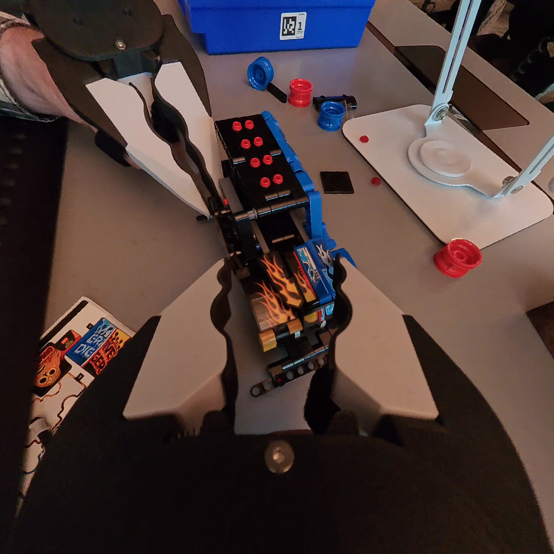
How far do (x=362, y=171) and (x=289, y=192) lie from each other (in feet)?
0.595

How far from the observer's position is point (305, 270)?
0.147 m

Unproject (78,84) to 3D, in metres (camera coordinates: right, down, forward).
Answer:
(-0.121, -0.117, 0.159)

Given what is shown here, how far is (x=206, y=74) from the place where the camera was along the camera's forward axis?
366mm

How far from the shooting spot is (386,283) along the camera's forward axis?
0.219 m

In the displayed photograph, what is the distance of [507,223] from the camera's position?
0.260 metres

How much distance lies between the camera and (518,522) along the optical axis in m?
0.042

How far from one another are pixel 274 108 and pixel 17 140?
276 mm

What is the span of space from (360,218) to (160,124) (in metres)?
0.193

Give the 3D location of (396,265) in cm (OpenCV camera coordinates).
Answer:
(11.1, -1.1, 22.9)

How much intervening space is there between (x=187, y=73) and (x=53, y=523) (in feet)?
0.765

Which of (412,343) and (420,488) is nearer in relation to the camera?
(420,488)

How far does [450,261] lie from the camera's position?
0.218 meters

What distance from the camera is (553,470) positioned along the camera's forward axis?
0.157 meters

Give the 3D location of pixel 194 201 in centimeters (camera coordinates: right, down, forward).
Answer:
(-5.8, -5.4, 18.1)

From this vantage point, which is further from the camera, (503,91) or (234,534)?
(503,91)

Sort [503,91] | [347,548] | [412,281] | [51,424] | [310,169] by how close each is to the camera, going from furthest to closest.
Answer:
[503,91] → [310,169] → [412,281] → [51,424] → [347,548]

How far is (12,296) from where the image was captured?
0.576ft

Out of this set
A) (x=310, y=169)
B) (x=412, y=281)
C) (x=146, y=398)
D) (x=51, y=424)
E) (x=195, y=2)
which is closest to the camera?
(x=146, y=398)

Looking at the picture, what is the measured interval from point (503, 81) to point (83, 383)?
0.707 metres

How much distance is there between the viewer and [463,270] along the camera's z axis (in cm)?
21.6

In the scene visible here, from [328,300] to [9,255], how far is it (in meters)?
0.231

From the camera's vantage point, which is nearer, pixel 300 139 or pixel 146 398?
pixel 146 398
